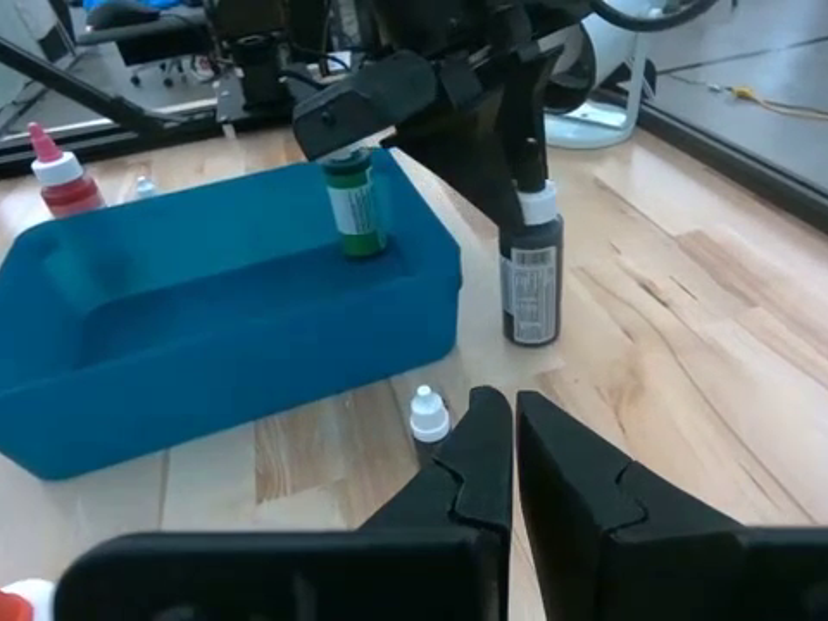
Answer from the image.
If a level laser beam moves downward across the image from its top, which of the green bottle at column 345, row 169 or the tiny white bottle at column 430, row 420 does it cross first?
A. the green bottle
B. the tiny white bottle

A. the green bottle

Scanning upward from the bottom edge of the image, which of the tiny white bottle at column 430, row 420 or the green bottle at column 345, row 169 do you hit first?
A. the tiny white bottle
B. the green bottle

A. the tiny white bottle

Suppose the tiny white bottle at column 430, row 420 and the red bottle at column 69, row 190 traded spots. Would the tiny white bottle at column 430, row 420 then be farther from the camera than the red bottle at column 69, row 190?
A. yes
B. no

A. yes

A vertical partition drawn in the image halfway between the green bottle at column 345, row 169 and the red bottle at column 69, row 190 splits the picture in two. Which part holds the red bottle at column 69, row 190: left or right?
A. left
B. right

A. left

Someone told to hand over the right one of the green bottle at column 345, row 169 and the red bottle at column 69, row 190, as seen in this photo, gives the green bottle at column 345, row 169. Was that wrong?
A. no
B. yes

A. no

